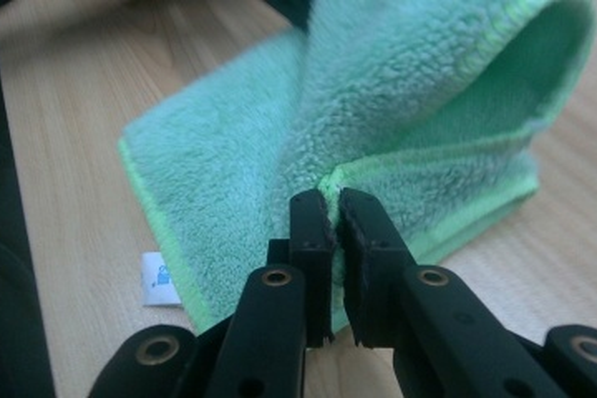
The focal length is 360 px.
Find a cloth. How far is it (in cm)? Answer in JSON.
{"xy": [392, 103], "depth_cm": 9.4}
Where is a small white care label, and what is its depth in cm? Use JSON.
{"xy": [156, 282], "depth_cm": 14.5}
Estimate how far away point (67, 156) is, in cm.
18.9
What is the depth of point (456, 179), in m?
0.100
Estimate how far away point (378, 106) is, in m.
0.095
